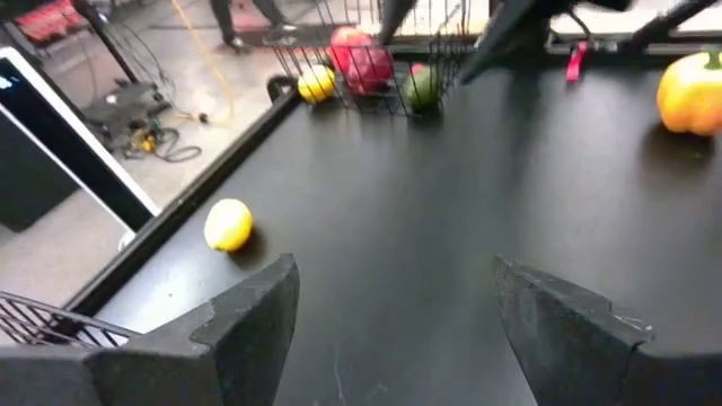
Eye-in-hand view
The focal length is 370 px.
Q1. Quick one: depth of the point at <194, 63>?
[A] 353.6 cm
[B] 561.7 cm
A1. [A] 353.6 cm

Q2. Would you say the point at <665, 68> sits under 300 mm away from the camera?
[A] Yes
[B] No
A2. [B] No

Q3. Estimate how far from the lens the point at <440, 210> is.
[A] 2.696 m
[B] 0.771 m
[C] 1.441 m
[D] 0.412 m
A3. [D] 0.412 m

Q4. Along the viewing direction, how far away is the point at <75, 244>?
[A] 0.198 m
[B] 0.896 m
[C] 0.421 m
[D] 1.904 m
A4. [D] 1.904 m

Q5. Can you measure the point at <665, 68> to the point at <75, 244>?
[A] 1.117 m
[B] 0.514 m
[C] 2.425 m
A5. [C] 2.425 m

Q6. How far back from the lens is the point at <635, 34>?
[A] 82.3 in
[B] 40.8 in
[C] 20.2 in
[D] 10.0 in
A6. [C] 20.2 in

